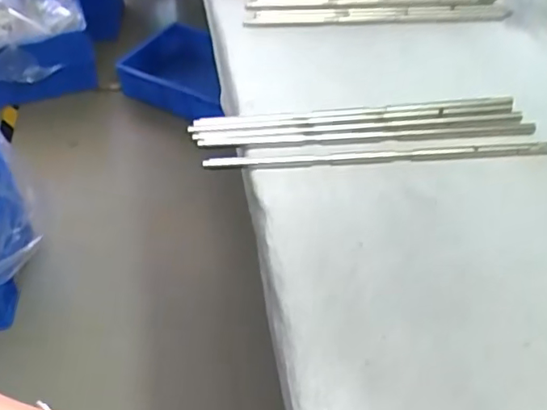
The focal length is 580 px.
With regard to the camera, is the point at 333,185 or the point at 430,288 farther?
the point at 333,185

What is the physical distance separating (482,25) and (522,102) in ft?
0.412

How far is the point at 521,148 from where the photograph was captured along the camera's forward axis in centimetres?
44.0

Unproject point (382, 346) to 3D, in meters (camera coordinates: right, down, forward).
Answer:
(0.059, 0.077, 0.318)

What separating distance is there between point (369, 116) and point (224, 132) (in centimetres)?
11.1

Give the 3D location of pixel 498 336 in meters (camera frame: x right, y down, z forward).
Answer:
(0.121, 0.071, 0.321)

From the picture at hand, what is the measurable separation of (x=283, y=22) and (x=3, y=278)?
0.763 m

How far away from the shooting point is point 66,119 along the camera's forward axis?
1.546 meters

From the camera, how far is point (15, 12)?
1443mm

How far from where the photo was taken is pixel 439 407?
0.294 m

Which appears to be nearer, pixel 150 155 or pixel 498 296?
pixel 498 296

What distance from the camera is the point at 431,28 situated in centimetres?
56.7

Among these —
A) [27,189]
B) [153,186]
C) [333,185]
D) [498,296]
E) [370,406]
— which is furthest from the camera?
[153,186]

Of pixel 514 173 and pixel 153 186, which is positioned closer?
pixel 514 173

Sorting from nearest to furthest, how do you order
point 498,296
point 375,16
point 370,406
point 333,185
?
point 370,406 < point 498,296 < point 333,185 < point 375,16

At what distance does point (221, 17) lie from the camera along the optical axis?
0.581 meters

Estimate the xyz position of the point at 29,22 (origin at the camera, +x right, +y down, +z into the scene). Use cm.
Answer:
(-62.3, -46.8, 146.2)

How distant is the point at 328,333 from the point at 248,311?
1.133 meters

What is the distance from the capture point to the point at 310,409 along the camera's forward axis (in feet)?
0.967

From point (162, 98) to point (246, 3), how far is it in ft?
3.428

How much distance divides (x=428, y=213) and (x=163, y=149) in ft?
3.741

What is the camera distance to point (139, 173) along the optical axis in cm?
138.3

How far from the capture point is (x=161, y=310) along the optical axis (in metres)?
1.432
